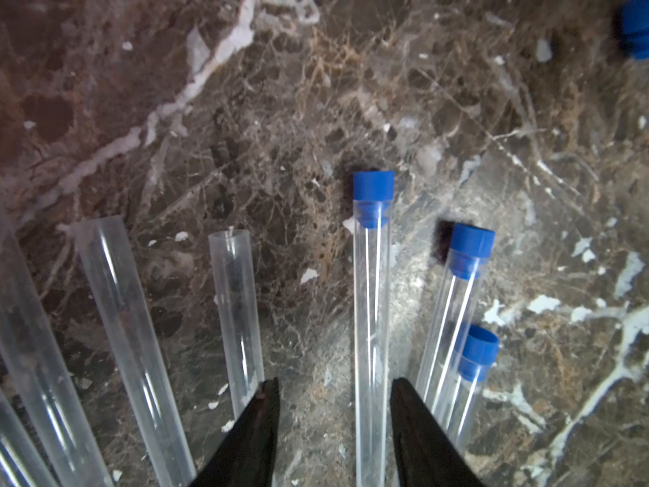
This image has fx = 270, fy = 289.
**Along the line the hand is pointing, how far ahead of the fingertips does the blue stoppers @ (x=373, y=186) lie (inches)? Leave out the unit.**
1.3

**Which way should I jog the tool to line it up with the blue stoppers @ (x=373, y=186), left or right?**
right

